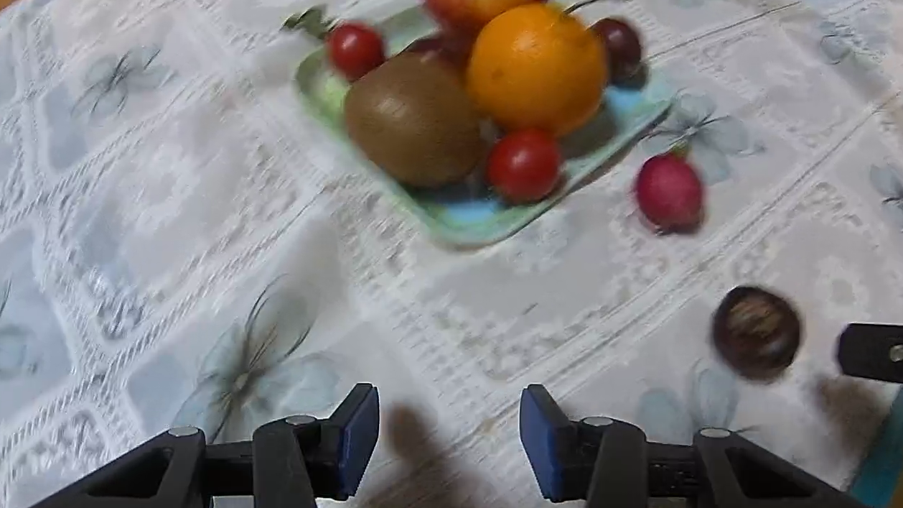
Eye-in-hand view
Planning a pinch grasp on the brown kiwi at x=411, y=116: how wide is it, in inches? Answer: 2 inches
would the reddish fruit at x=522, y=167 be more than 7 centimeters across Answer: No
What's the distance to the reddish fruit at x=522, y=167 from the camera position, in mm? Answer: 225 millimeters
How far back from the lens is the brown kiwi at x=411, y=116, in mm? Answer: 209 millimeters
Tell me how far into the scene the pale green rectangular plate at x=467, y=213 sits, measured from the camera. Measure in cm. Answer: 23 centimeters
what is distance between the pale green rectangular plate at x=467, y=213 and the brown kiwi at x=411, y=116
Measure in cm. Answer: 5 centimeters
